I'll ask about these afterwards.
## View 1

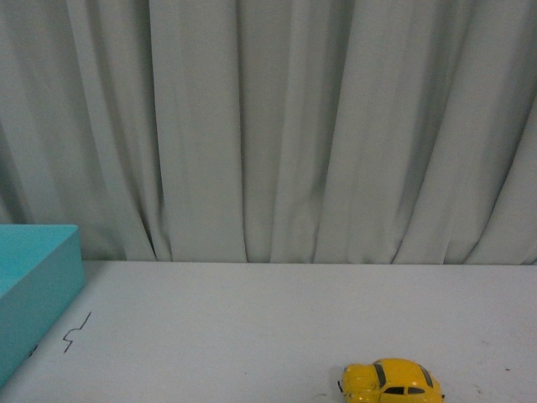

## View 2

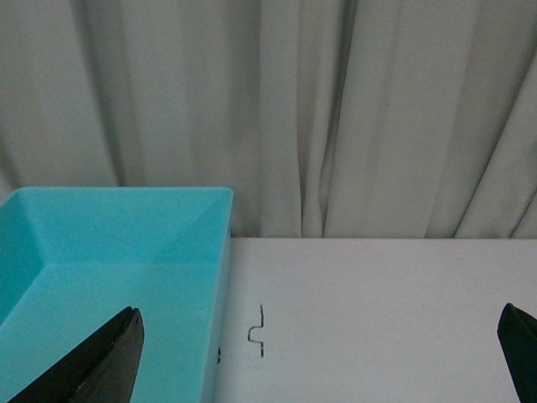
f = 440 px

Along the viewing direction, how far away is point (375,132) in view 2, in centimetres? 44.8
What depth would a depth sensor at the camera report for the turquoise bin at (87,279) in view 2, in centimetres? 49.4
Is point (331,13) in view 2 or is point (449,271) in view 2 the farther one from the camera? point (449,271) in view 2
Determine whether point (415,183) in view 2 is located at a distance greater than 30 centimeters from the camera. Yes.
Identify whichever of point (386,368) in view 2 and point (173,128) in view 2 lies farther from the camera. point (173,128) in view 2
